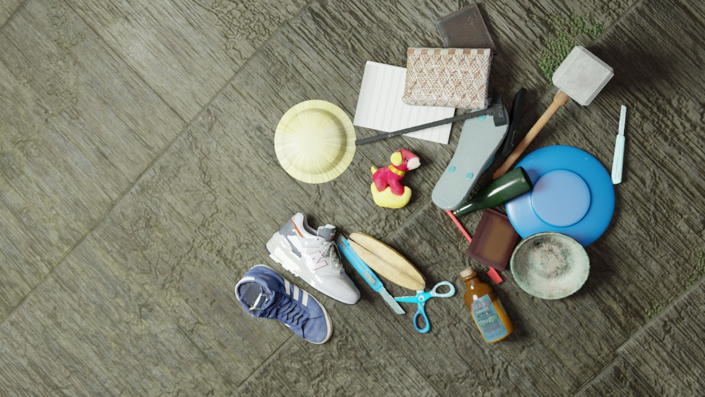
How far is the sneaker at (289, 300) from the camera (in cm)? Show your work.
Edge pixels: (241, 278), (331, 337)
Physical size parallel to the image plane ~ 22.9 cm
Size in the image = sqrt((331 - 241)**2 + (337 - 278)**2) = 108 px
Focal length ~ 570 px
Distance = focal length * physical size / size in the image = 570 * 22.9 / 108 = 120.9 cm
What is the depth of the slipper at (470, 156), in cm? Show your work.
Edge pixels: (490, 115), (446, 210)
Physical size parallel to the image plane ~ 21.5 cm
Size in the image = sqrt((490 - 446)**2 + (210 - 115)**2) = 105 px
Distance = focal length * physical size / size in the image = 570 * 21.5 / 105 = 116.7 cm
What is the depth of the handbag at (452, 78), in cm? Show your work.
Edge pixels: (405, 78), (488, 78)
Physical size parallel to the image plane ~ 17.3 cm
Size in the image = 488 - 405 = 83 px
Distance = focal length * physical size / size in the image = 570 * 17.3 / 83 = 118.8 cm
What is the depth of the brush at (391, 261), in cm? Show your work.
Edge pixels: (349, 234), (423, 289)
Physical size parallel to the image plane ~ 19.9 cm
Size in the image = sqrt((423 - 349)**2 + (289 - 234)**2) = 92 px
Distance = focal length * physical size / size in the image = 570 * 19.9 / 92 = 123.3 cm
